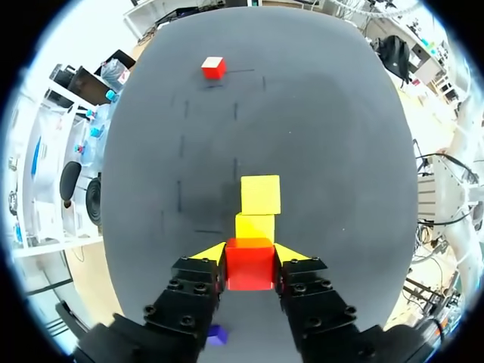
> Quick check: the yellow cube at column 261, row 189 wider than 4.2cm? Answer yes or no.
no
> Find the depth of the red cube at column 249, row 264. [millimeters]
The camera is 96mm from the red cube at column 249, row 264.
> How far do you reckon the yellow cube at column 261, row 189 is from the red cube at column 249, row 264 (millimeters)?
56mm or so.
